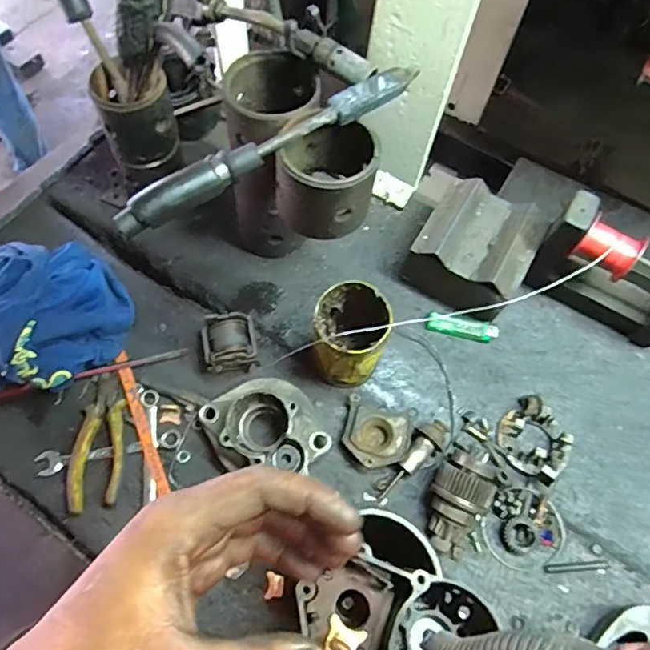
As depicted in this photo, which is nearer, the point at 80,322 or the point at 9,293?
the point at 9,293

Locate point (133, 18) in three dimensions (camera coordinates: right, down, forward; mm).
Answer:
(-161, -257, 421)

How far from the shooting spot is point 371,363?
550mm

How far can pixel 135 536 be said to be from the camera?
0.724ft

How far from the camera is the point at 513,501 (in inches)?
21.47

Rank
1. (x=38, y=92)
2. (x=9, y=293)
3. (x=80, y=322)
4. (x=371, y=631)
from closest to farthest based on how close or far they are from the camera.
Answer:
1. (x=371, y=631)
2. (x=9, y=293)
3. (x=80, y=322)
4. (x=38, y=92)

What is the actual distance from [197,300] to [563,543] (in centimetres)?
48.2

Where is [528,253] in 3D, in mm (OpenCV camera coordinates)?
(225, -80, 589)

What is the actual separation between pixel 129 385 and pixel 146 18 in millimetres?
370

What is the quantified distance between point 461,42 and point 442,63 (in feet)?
0.117

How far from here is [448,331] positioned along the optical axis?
0.623 meters

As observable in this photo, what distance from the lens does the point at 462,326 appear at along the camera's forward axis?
622 millimetres

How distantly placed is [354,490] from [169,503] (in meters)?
0.346

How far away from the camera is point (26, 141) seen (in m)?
1.752

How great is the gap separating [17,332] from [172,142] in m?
0.273

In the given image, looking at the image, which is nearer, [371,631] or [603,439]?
[371,631]

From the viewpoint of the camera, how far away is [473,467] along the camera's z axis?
0.513 metres

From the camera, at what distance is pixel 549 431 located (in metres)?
0.584

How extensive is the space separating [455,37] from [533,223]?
261 millimetres

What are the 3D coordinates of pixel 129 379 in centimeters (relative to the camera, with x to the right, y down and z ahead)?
(-22.2, 6.1, 58.5)

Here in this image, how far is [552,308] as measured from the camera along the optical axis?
64.9 centimetres

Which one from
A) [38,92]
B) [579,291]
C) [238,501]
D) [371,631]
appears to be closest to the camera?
[238,501]
